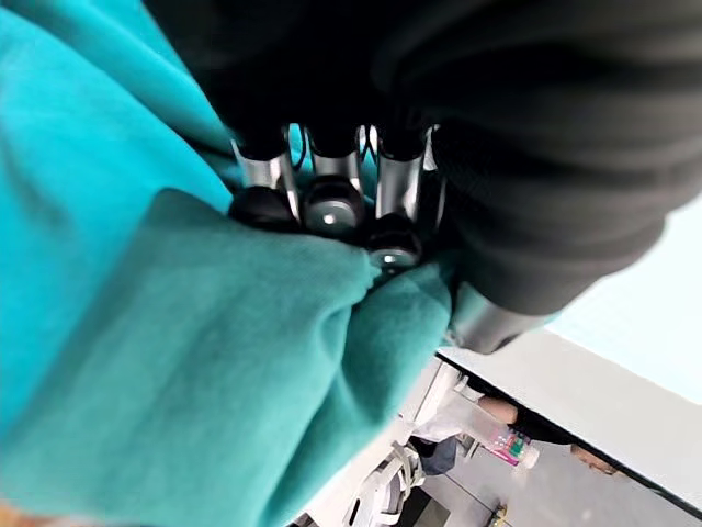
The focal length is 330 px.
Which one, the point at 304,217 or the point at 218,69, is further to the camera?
the point at 304,217

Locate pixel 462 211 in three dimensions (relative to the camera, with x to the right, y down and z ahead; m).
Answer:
(0.024, -0.014, 0.077)

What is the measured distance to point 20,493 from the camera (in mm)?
69

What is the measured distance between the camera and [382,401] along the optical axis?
9.0cm

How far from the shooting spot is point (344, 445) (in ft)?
0.291

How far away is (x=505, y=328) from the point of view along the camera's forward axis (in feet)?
0.323

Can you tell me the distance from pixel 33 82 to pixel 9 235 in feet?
0.200

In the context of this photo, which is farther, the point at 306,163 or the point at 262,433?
the point at 306,163

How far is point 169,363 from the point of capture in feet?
0.262

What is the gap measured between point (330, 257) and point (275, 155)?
3.4 centimetres

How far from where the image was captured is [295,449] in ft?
0.286

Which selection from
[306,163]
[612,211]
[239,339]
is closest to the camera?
[612,211]

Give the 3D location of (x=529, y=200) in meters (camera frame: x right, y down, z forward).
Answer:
(0.032, -0.014, 0.063)

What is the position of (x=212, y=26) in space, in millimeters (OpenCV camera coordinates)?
(-28, -47, 63)

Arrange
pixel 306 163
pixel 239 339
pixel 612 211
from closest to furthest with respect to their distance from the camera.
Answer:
pixel 612 211 < pixel 239 339 < pixel 306 163

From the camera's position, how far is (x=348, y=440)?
0.089 metres

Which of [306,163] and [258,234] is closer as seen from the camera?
[258,234]

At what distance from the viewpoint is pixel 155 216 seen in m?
0.094

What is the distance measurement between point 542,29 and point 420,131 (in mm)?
43

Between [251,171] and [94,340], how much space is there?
5.9cm

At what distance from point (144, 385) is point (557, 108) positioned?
98mm

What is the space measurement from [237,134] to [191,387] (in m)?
0.065

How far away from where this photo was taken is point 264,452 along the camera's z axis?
7.9cm
